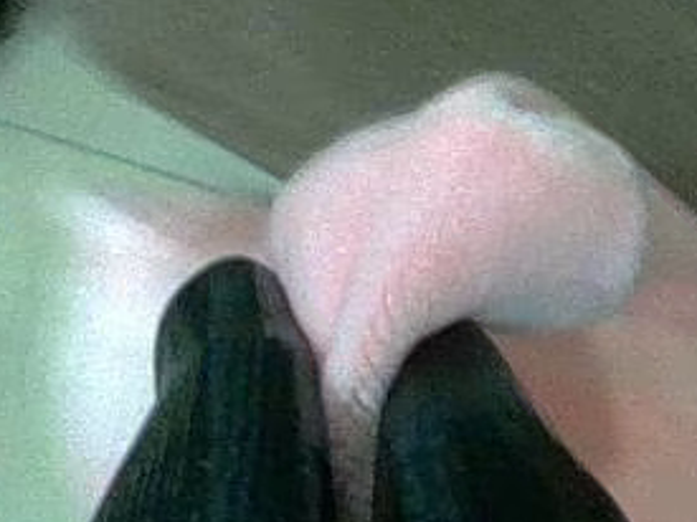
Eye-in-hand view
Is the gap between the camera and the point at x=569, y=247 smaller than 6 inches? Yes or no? yes
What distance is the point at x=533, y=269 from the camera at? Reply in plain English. Approximately 3.3 inches.
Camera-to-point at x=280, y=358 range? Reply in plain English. 2.8 inches from the camera.
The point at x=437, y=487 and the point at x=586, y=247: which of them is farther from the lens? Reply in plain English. The point at x=586, y=247.
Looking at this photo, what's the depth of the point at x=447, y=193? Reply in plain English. That's 3.2 inches.
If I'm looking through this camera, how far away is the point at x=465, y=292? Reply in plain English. I'd say 3.1 inches.
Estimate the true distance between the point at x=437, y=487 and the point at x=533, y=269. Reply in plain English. roughly 0.9 inches
